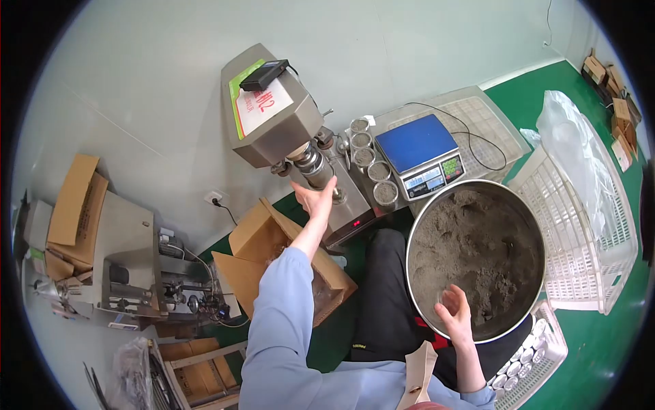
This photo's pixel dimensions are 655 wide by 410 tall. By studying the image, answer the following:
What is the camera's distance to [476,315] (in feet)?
2.07

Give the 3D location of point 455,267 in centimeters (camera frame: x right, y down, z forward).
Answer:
(51.6, 22.4, 75.0)

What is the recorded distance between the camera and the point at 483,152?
2.382 ft

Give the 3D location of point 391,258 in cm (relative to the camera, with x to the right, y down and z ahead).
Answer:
(16.1, 12.1, 54.6)

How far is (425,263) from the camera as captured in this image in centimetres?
78.5

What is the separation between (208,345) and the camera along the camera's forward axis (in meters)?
1.15

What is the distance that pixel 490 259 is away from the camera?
0.62 m

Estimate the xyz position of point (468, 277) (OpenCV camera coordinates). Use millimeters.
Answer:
(556, 260, 704)

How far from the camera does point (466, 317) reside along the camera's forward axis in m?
0.36

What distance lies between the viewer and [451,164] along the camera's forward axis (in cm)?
67.0

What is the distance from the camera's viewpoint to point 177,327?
44.99 inches

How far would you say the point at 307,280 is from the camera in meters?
0.44
